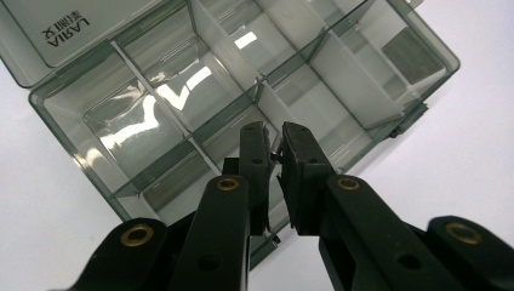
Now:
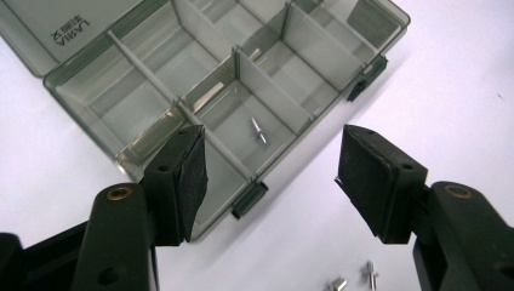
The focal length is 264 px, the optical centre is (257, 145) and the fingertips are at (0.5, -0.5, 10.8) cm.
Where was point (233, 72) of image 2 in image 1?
[252, 98]
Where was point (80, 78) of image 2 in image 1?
[73, 87]
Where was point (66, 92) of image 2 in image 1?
[54, 105]
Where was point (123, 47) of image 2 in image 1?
[126, 59]
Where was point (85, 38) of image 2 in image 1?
[83, 41]
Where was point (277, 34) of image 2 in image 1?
[305, 58]
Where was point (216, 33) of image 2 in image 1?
[237, 54]
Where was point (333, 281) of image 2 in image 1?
out of view
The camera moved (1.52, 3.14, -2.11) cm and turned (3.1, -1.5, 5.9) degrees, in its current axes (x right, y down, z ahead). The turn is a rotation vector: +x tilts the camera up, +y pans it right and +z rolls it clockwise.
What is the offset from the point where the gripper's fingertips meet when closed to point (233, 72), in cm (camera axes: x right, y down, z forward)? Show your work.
Same point in image 1: (252, 98)
Lens distortion: small
Without the rotation = (252, 98) rotated by (-3.1, 1.5, -5.9) degrees = (255, 113)
Disparity in y = 113 - 72 = 41 px
Pixels from centre = 113 - 145 = -32 px
Depth = (focal length · move down - pixels from centre · move ahead) / disparity = (264 · 3.14 - (-32) · (-2.11)) / 41 = (828.96 - 67.52) / 41 = 761.44 / 41 = 18.6 cm
Right of the camera = (x - centre x) · depth / focal length = (233 - 257) · 18.6 / 264 = -1.7 cm
Down from the camera = (y - centre y) · depth / focal length = (72 - 145) · 18.6 / 264 = -5.1 cm
From the fingertips = (right, down, depth) - fingertips = (-1.7, -5.1, 18.6) - (0.5, -0.5, 10.8) = (-2.2, -4.6, 7.8) cm
Between the fingers? no
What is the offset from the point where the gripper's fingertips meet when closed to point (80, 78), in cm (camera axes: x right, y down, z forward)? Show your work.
Same point in image 1: (73, 87)
Lens distortion: small
Without the rotation = (73, 87) rotated by (-3.1, 1.5, -5.9) degrees = (80, 121)
Disparity in y = 121 - 78 = 43 px
Pixels from centre = 121 - 145 = -24 px
Depth = (focal length · move down - pixels from centre · move ahead) / disparity = (264 · 3.14 - (-24) · (-2.11)) / 43 = (828.96 - 50.64) / 43 = 778.32 / 43 = 18.1 cm
Right of the camera = (x - centre x) · depth / focal length = (80 - 257) · 18.1 / 264 = -12.1 cm
Down from the camera = (y - centre y) · depth / focal length = (78 - 145) · 18.1 / 264 = -4.6 cm
From the fingertips = (right, down, depth) - fingertips = (-12.1, -4.6, 18.1) - (0.5, -0.5, 10.8) = (-12.6, -4.1, 7.3) cm
Between the fingers? no
